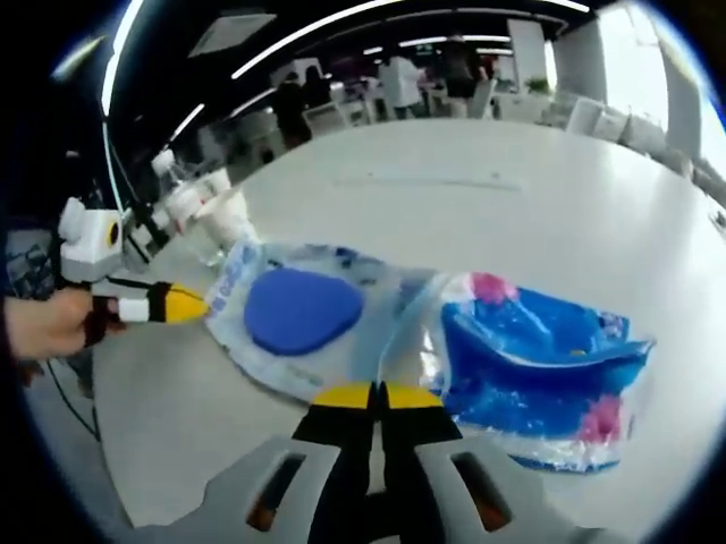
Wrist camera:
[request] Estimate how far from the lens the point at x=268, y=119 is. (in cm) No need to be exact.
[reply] It's about 350 cm away.
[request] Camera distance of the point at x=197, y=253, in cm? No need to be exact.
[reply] Roughly 27 cm from the viewpoint.
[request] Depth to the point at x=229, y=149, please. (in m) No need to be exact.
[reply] 3.60 m, roughly.
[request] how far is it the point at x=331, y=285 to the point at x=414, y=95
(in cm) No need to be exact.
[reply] I get 270 cm.
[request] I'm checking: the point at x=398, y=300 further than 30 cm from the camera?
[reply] no
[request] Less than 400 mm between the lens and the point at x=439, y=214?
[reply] yes
